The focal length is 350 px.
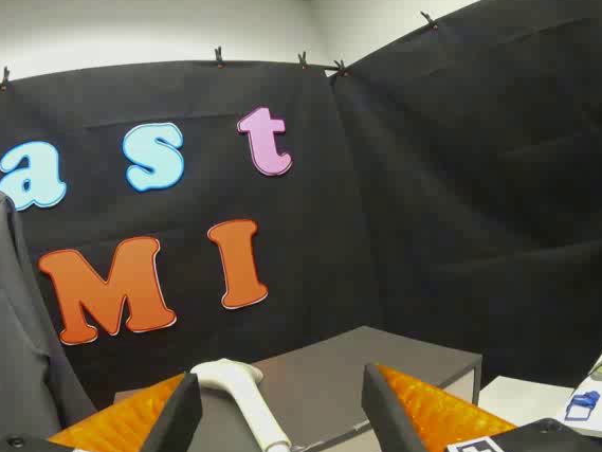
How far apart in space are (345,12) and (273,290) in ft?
5.51

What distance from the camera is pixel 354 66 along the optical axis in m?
1.41

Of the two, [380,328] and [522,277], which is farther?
[380,328]

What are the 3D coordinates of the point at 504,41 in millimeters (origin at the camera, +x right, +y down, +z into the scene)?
(688, -703, 843)

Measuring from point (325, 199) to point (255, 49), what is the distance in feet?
2.75

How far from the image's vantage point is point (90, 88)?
37.30 inches

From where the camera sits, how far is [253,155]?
122.7 centimetres

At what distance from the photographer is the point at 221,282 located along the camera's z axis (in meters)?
1.10

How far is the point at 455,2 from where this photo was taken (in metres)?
1.05

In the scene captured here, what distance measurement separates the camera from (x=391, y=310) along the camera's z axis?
1353 mm

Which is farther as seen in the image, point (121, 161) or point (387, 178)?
point (387, 178)

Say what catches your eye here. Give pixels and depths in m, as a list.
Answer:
- grey cabinet (332,392): 0.418 m

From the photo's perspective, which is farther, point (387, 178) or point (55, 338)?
point (387, 178)

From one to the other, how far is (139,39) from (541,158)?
1517 mm

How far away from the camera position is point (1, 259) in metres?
0.28

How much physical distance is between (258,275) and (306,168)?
50.8 centimetres

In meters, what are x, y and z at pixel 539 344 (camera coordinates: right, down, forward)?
(0.762, 0.417, 0.843)

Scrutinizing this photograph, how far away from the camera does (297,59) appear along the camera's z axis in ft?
4.76
